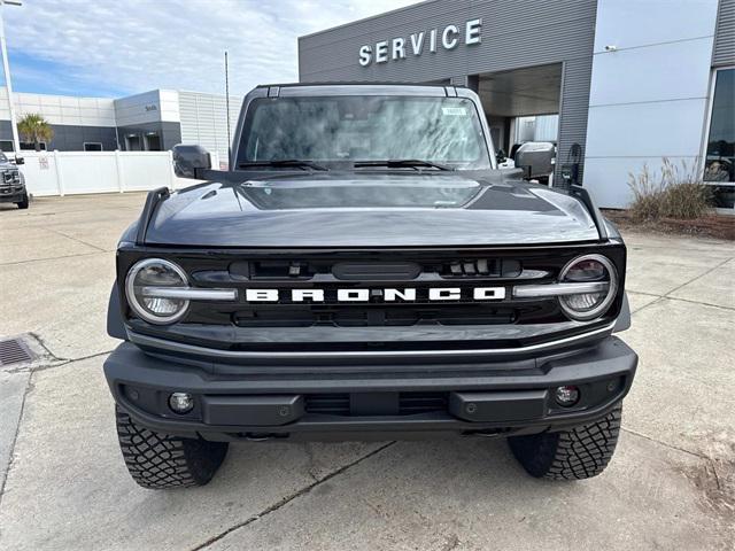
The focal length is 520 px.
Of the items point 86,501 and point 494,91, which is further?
point 494,91

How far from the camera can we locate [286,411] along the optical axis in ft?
5.25

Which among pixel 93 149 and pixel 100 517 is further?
pixel 93 149

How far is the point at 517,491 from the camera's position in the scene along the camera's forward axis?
2.25 metres

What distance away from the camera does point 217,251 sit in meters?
1.66

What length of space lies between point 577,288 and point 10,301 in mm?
5647

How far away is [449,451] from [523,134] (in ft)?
100

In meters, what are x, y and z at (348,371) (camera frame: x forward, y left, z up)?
(1.66, 0.06, -0.31)

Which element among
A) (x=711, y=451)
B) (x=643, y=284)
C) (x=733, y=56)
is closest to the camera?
(x=711, y=451)

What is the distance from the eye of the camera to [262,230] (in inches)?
66.9

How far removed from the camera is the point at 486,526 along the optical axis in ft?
6.68

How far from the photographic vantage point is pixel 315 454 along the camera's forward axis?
254cm

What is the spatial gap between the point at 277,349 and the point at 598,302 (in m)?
1.12

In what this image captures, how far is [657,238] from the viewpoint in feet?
30.5

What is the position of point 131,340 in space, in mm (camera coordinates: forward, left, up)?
(1748, 801, -220)

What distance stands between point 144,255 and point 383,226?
79 cm

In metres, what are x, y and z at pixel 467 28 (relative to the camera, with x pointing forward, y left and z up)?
(14.91, -2.91, 7.16)

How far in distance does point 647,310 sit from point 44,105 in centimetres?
4765

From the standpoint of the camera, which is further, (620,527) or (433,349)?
(620,527)

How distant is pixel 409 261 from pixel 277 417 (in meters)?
0.65

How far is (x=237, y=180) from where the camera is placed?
2.67m

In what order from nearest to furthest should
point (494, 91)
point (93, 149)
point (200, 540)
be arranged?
point (200, 540), point (494, 91), point (93, 149)

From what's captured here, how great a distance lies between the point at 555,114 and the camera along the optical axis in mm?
26734
